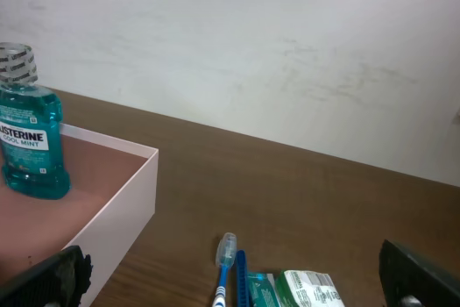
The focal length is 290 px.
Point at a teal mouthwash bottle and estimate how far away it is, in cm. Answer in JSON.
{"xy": [23, 103], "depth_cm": 28.4}
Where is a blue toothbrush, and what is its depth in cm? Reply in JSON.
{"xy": [227, 246], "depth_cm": 30.9}
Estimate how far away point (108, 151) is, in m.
0.328
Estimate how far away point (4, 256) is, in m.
0.273
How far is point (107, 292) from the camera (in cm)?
26.1
